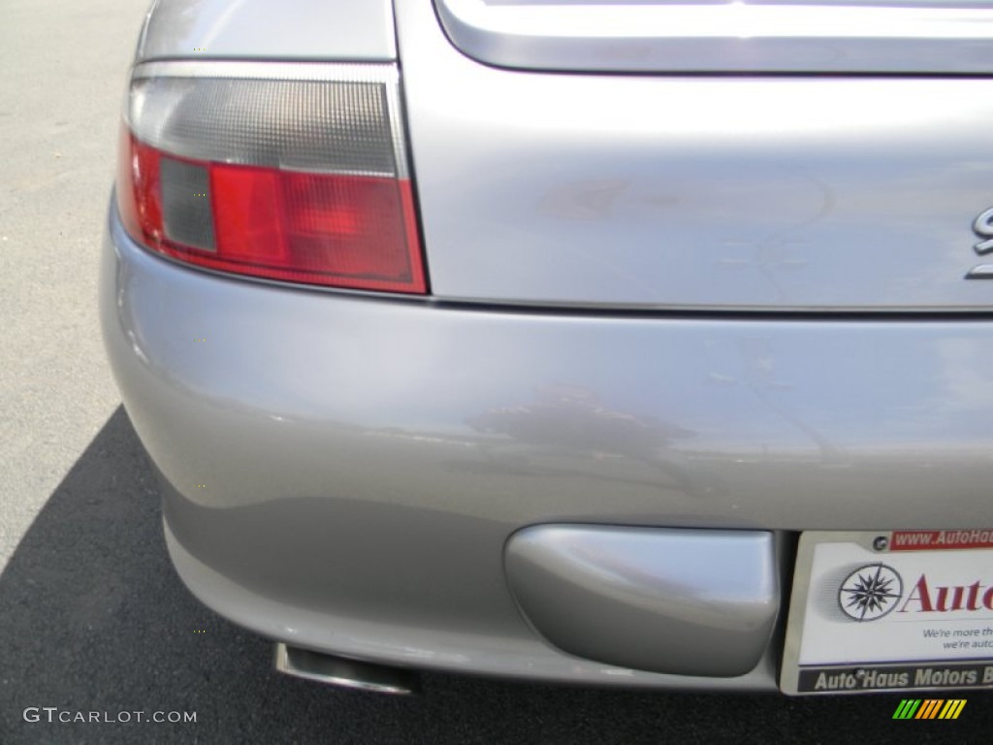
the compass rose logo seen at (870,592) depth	4.7ft
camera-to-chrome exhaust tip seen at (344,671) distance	5.1ft
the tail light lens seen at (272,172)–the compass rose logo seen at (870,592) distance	2.2ft
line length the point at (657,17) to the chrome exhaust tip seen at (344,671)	2.4ft
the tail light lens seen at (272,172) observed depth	4.6ft
